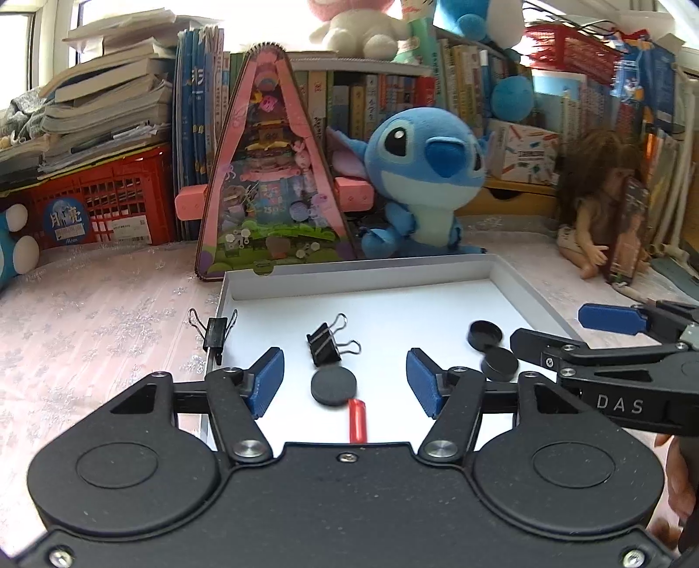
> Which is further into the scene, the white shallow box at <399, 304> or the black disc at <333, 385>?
the white shallow box
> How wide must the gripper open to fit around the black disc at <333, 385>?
32 mm
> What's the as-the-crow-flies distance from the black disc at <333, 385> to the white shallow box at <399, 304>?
125 mm
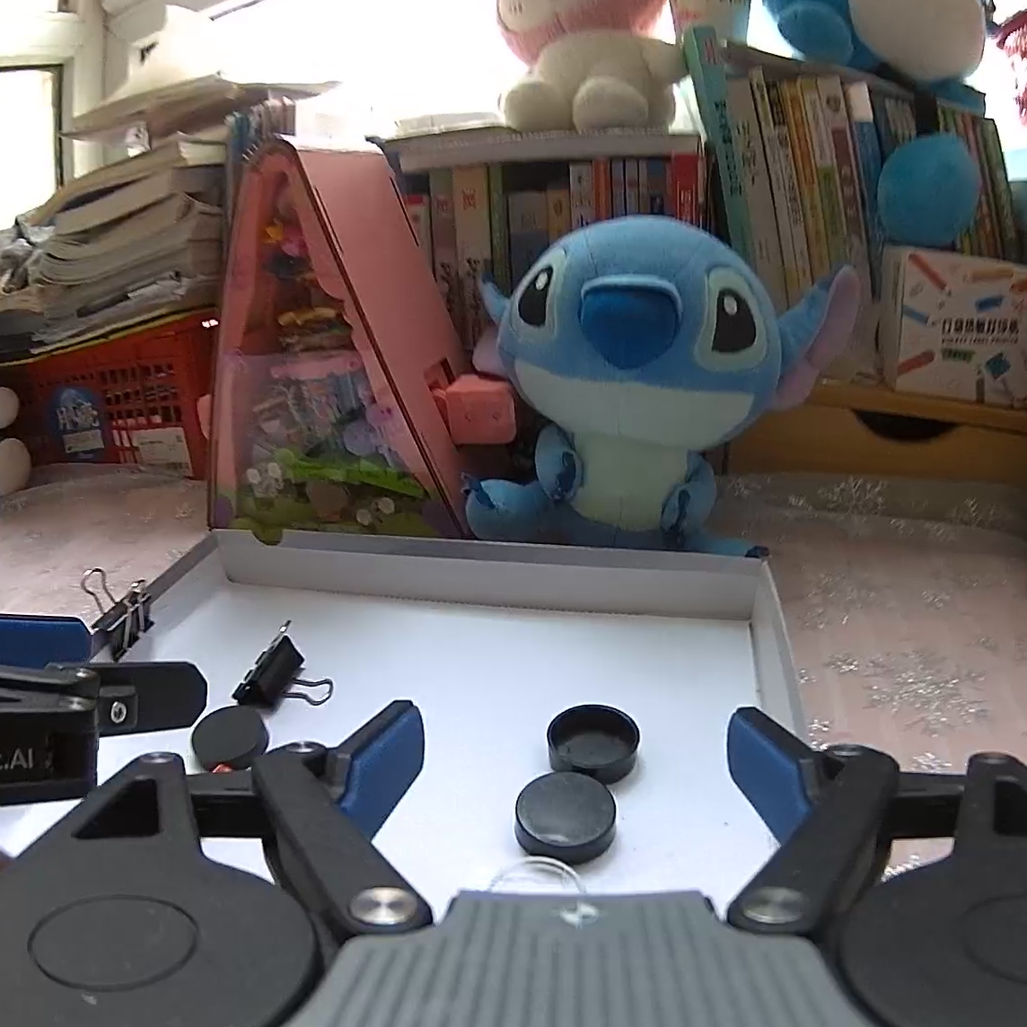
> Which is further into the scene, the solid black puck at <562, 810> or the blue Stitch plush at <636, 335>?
the blue Stitch plush
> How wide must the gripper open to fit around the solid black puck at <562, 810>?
32 mm
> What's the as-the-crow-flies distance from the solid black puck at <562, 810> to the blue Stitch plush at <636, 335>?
204 mm
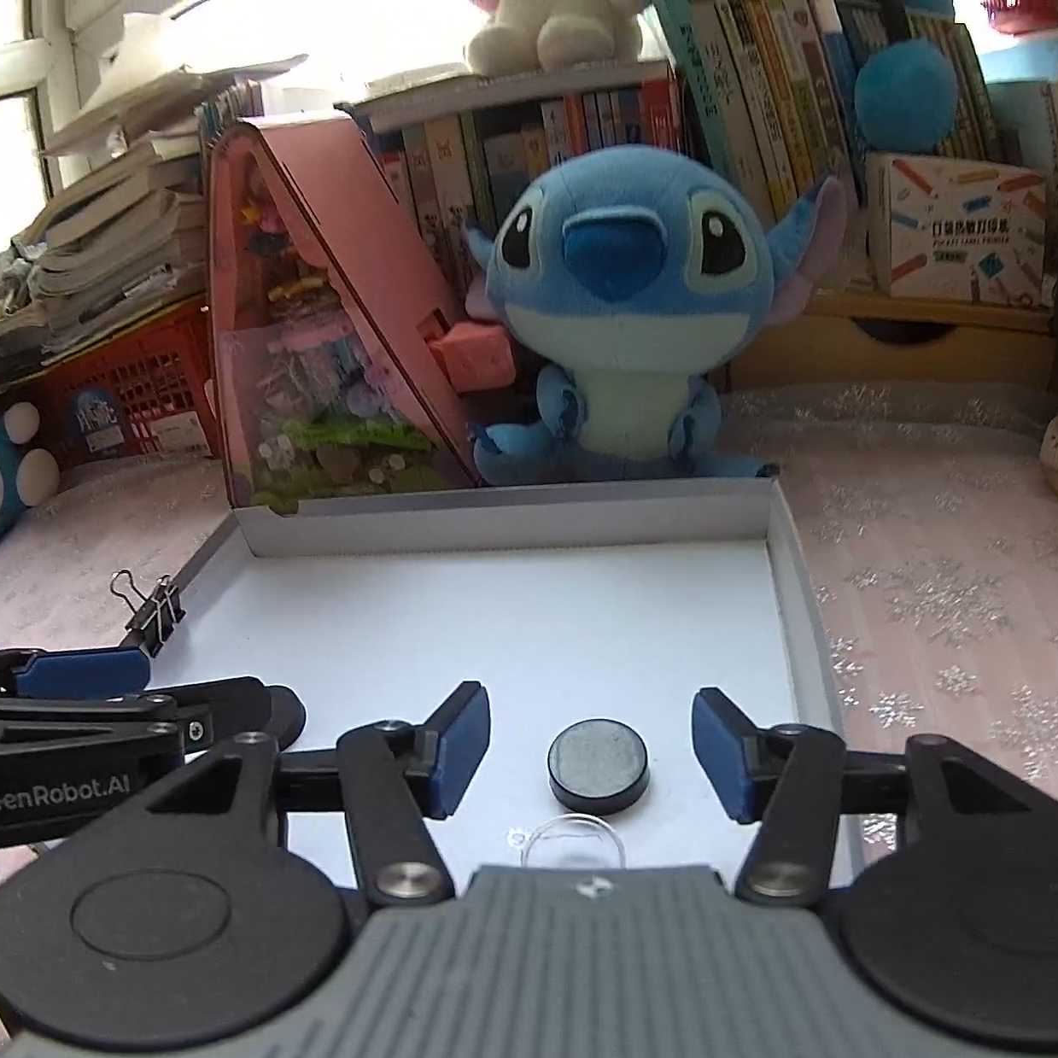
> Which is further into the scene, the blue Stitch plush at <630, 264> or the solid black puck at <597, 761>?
the blue Stitch plush
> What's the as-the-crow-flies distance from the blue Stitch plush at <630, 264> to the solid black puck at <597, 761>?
206 mm
